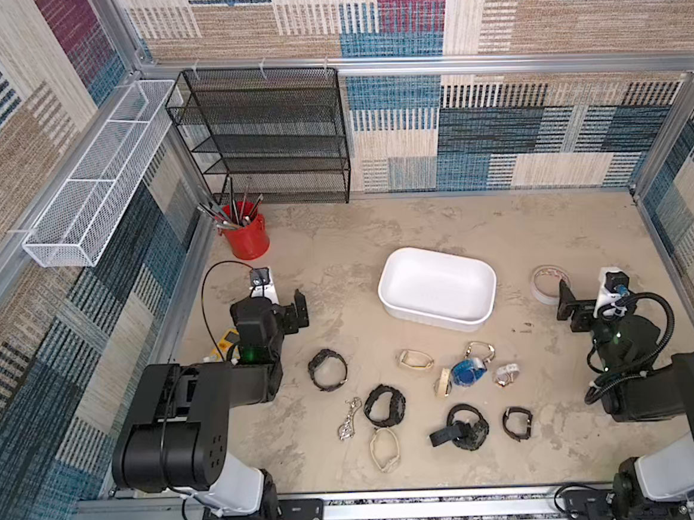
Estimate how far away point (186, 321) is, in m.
1.004
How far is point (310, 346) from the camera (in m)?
0.968
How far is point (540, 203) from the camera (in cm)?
121.6
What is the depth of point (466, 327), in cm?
94.3
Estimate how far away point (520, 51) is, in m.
0.959
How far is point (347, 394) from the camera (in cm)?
89.5
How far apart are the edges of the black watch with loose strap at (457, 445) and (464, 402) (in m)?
0.081
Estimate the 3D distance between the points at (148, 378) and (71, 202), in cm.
40.1
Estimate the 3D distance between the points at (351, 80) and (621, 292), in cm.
70.1
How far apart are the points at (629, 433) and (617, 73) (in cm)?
75.3
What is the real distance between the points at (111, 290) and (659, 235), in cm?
128.0
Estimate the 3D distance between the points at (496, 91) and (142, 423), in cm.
91.7
